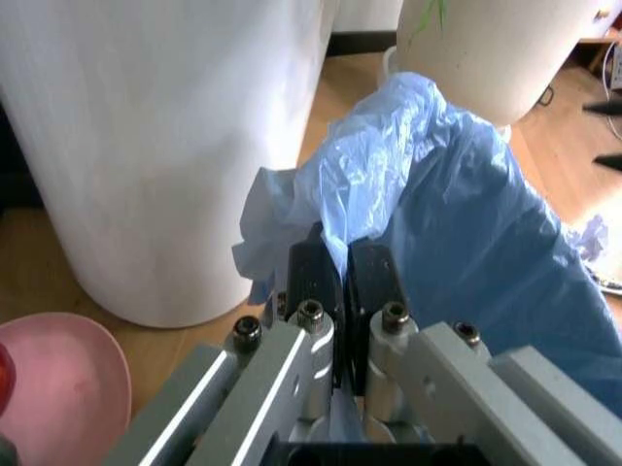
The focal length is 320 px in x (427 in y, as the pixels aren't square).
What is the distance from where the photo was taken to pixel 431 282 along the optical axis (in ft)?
0.77

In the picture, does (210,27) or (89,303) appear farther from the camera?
(89,303)

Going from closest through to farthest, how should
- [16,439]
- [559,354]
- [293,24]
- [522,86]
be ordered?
[559,354] → [293,24] → [16,439] → [522,86]

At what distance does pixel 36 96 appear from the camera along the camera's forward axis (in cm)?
25.7

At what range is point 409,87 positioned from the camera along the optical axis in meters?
0.17

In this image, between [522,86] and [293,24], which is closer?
[293,24]

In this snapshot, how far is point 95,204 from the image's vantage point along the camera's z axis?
318 millimetres

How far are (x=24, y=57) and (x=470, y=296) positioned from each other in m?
0.36

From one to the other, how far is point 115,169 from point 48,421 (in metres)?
0.24

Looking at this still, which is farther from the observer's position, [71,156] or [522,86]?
[522,86]

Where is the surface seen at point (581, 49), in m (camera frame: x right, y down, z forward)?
(1.611, -0.807, 1.851)

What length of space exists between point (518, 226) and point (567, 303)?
48mm

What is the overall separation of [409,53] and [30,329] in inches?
32.24

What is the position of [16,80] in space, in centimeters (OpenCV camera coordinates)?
(-23.8, -9.3, 25.5)

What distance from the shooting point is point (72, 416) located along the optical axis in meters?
0.35

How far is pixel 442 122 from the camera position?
0.19m

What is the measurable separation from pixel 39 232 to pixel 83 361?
204mm

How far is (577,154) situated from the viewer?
1.21 metres

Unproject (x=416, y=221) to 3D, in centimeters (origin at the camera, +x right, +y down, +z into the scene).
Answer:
(7.5, -0.6, 22.0)

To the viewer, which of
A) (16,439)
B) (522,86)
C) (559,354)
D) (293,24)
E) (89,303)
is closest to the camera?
(559,354)

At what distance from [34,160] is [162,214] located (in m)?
0.13

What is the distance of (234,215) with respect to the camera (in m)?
0.36

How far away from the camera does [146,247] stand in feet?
1.15
